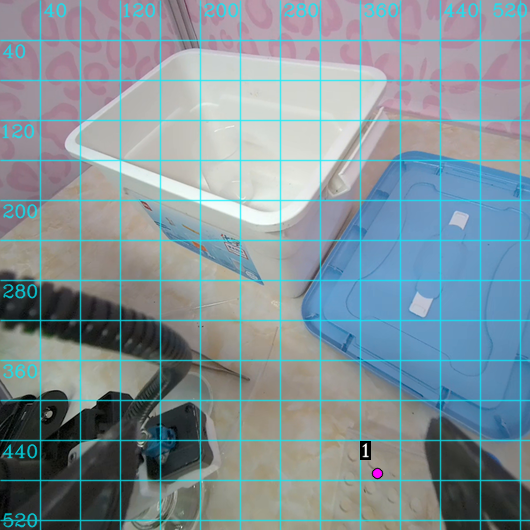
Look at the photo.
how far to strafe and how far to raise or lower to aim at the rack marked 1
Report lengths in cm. Slide 9.2cm right and 19.8cm down.
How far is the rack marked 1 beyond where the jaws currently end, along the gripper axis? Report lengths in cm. 10.3cm.
